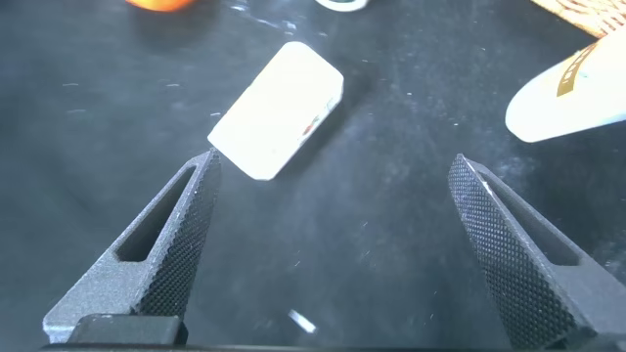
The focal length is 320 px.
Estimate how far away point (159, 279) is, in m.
0.077
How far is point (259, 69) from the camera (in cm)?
23.4
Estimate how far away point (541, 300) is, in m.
0.073
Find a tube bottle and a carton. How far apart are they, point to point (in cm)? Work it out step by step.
Tube bottle: at (566, 98), depth ≈ 16.2 cm
Carton: at (277, 110), depth ≈ 19.1 cm
Gap in the image plane ≈ 15.2 cm
Depth gap = 19.1 - 16.2 = 2.9 cm
Straight-line distance = sqrt(gap in the image plane^2 + depth gap^2) = sqrt(15.2^2 + 2.9^2) = 15.5 cm
